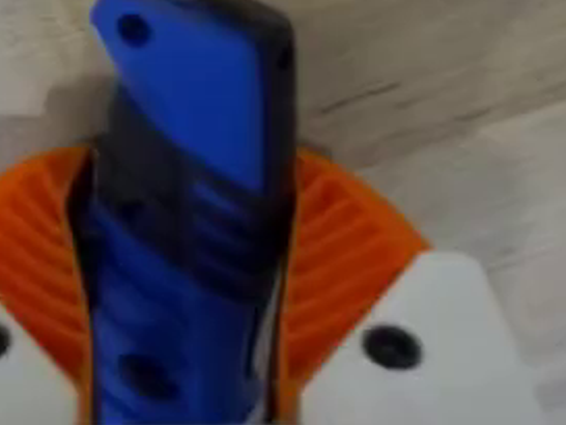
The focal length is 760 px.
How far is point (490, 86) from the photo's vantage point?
0.21m

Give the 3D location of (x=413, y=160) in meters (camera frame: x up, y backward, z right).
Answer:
(0.015, -0.220, 0.036)

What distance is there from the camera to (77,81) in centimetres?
19.2

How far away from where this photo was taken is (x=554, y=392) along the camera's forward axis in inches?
10.63

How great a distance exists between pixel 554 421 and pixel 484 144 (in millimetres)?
109

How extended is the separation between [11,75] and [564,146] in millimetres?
154

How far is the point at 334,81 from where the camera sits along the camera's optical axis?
0.20m

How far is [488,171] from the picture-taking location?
22.6cm

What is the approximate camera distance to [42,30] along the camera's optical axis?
184 millimetres

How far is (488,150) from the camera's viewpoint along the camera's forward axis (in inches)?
8.79

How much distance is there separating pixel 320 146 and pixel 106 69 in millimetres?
63

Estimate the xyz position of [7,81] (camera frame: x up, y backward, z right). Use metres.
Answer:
(0.034, -0.188, -0.072)

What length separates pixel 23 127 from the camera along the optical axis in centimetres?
19.5

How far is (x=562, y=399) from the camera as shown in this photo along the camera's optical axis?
0.27 metres

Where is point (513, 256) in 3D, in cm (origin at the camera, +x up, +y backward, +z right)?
(-1.2, -24.2, 6.7)

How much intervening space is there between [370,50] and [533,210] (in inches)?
2.85
